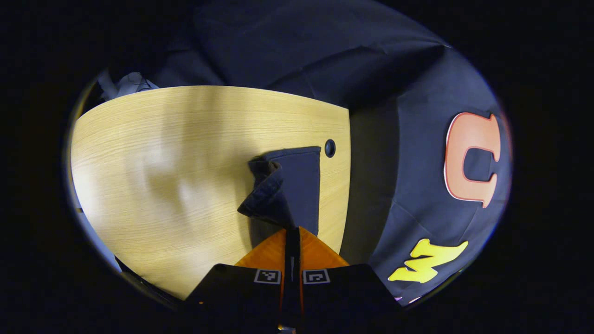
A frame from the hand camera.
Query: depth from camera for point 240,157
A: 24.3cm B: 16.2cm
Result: A
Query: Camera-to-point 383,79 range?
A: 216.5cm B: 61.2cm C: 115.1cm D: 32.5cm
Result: D
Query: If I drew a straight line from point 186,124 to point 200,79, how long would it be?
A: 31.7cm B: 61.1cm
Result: B
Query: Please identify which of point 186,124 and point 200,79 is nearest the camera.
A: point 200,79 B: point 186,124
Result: B
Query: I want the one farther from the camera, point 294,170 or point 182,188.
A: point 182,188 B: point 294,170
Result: B
